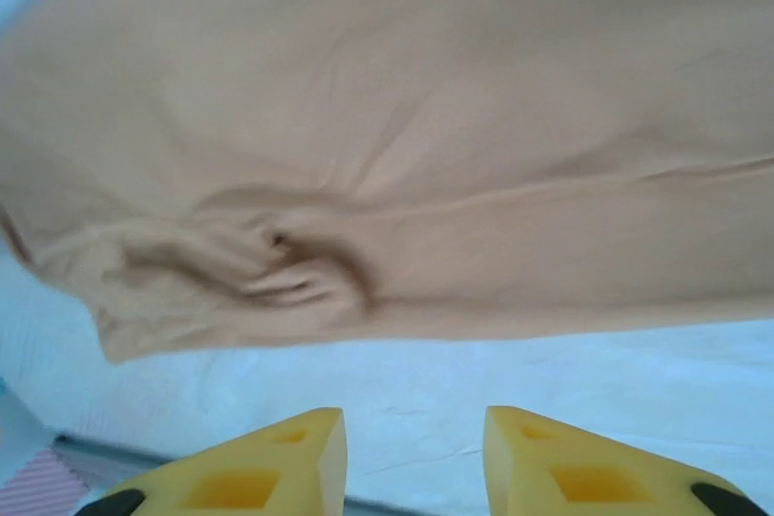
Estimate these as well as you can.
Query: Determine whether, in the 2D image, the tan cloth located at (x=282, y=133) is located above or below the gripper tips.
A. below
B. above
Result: B.
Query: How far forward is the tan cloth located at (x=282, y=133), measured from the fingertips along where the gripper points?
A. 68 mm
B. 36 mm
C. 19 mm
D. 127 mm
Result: D.
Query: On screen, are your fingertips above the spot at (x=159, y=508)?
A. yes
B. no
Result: A.
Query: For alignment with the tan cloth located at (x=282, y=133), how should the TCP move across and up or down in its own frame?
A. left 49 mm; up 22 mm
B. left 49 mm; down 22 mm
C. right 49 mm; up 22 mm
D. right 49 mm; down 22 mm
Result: A.
